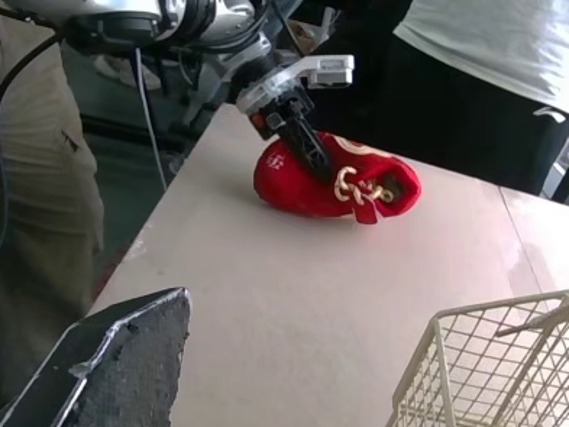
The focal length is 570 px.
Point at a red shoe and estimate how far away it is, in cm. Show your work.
Pixel: (372, 183)
Edge pixels: (256, 166), (420, 188)
Size in the image = sqrt((420 - 256)^2 + (188 - 166)^2) = 165 px
True size: about 15.4 cm
Depth = focal length * true size / size in the image = 570 * 15.4 / 165 = 53.2 cm
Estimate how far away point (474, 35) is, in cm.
88.7
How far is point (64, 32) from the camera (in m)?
0.39
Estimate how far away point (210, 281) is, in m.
0.44
